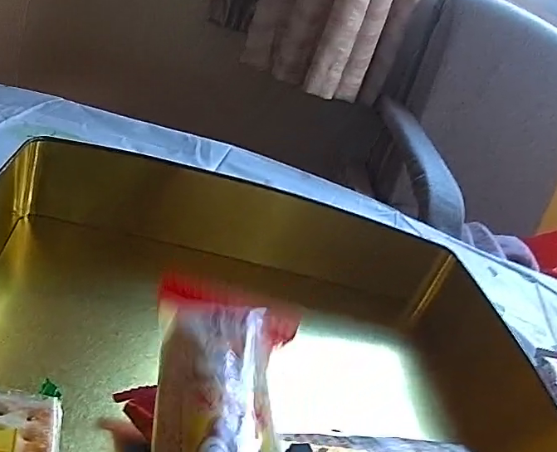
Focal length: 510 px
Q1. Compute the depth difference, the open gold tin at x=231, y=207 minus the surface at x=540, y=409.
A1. 0.075 m

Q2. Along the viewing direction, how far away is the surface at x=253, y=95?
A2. 1.336 m

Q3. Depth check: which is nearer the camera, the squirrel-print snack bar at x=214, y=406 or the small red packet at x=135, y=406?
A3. The squirrel-print snack bar

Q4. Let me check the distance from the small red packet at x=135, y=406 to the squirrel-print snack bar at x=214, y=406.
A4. 0.081 m

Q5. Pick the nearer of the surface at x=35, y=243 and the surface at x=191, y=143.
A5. The surface at x=35, y=243

